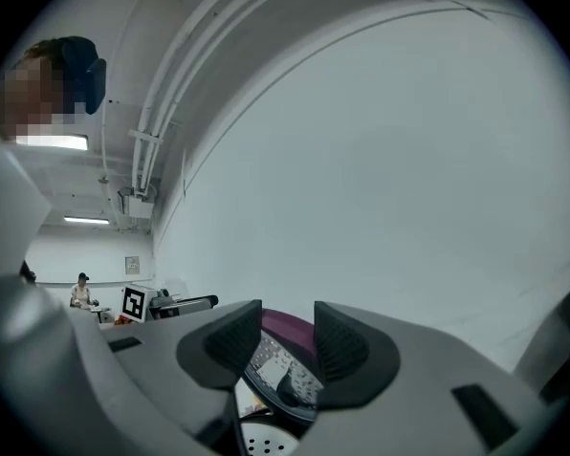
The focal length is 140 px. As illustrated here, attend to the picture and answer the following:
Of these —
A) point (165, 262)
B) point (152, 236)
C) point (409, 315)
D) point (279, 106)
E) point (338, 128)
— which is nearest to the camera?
point (409, 315)

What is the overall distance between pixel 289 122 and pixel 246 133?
0.290m

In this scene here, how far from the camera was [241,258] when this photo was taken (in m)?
0.590

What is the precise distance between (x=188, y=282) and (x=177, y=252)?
0.457m

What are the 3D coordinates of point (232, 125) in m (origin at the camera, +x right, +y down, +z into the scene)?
(-0.326, -0.639, 0.764)

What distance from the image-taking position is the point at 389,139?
0.280 m

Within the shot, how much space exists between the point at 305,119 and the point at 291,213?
13.53 inches

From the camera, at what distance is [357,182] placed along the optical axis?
1.090 feet

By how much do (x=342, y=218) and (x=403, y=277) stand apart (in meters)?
0.199

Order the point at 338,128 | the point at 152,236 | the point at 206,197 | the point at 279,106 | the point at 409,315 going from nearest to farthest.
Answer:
the point at 409,315 → the point at 338,128 → the point at 279,106 → the point at 206,197 → the point at 152,236

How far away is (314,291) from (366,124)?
489 mm

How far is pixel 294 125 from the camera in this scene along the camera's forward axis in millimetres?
470

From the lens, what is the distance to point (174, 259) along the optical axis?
1379mm

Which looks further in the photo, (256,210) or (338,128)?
(256,210)

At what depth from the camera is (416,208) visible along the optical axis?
246mm

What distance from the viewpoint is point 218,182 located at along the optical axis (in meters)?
0.780

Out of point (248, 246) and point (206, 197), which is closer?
point (248, 246)

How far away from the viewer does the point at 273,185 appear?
0.508 m

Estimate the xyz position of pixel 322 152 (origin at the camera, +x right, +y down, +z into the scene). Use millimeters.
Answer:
(113, -227, 396)

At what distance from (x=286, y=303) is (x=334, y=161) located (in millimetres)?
458

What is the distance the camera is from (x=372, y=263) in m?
0.297

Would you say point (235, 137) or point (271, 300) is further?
point (235, 137)

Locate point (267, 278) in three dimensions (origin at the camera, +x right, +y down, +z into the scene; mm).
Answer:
(-63, 180, 493)
